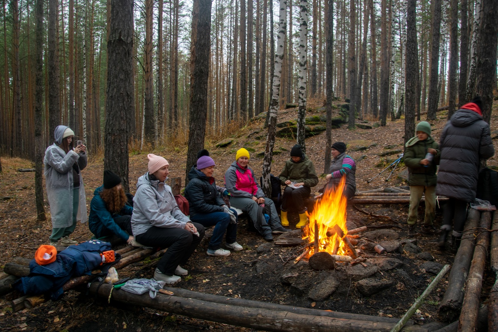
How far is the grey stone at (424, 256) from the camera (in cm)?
446.5
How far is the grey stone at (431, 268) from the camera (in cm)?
413.3
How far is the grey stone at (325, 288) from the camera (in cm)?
368.6
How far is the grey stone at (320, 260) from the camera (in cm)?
404.3
